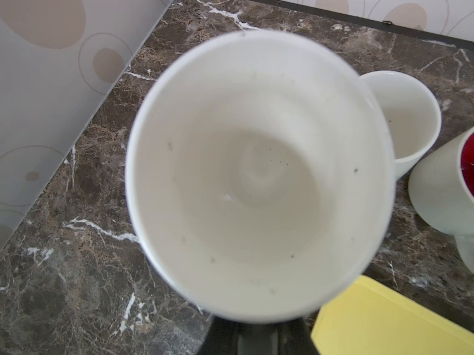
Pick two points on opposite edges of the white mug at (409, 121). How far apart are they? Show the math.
Physical size ~ 7.4 cm
Edges: (392, 71), (422, 155)
Size in the image = sqrt((422 - 392)**2 + (155 - 71)**2) = 89 px
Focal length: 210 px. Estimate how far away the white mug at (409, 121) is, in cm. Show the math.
Depth = focal length * physical size / size in the image = 210 * 7.4 / 89 = 17.5 cm
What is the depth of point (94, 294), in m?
0.260
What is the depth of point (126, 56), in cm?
41.6
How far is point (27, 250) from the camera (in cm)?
29.5
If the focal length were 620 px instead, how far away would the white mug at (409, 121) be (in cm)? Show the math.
Depth = focal length * physical size / size in the image = 620 * 7.4 / 89 = 51.6 cm
